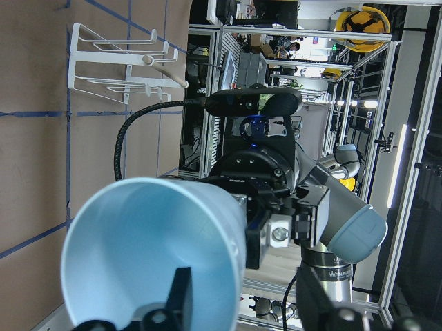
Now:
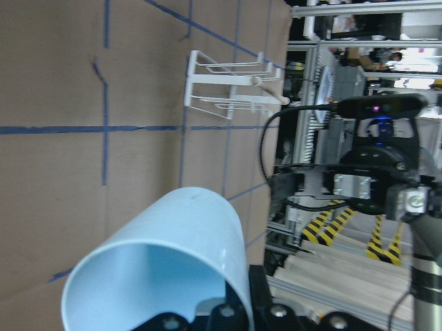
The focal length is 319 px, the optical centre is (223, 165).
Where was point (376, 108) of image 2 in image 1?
moved
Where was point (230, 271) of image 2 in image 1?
moved
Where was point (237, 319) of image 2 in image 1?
on the gripper
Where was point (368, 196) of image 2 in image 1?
moved
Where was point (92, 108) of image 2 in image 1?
out of view
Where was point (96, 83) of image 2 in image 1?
out of view
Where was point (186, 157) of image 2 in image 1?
[73, 147]
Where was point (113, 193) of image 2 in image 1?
out of view
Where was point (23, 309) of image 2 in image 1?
out of view
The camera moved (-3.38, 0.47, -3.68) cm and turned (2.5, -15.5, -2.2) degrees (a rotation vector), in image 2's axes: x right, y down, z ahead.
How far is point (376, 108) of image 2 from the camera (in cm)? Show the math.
In image 1: it moved, so can't triangulate
Depth by eye ~ 33.1 cm
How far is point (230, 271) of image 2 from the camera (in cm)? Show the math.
In image 1: it moved, so can't triangulate
Depth by eye ~ 12.1 cm
